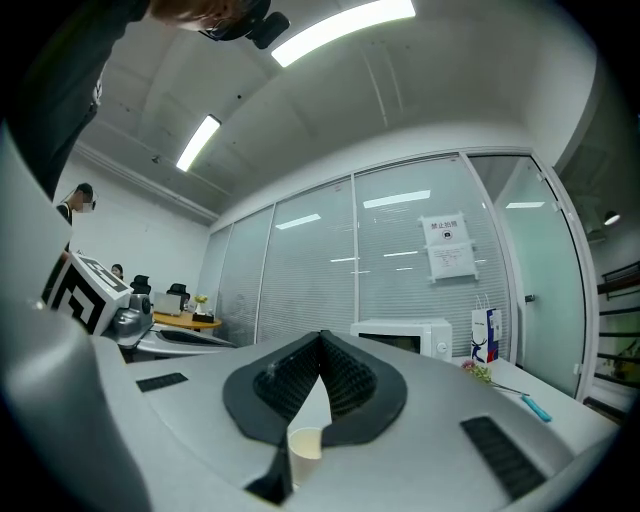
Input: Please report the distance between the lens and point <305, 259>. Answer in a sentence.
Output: The range from the camera to point <305, 259> is 138.7cm.
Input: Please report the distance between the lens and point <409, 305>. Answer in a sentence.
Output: The range from the camera to point <409, 305> is 87.2cm.
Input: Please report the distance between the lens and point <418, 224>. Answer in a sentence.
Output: The range from the camera to point <418, 224> is 97.8cm.
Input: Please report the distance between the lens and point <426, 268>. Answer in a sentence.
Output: The range from the camera to point <426, 268> is 87.8cm.
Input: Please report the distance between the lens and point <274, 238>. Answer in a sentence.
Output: The range from the camera to point <274, 238> is 170.4cm.
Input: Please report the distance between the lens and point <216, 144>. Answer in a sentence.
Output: The range from the camera to point <216, 144> is 209.7cm.
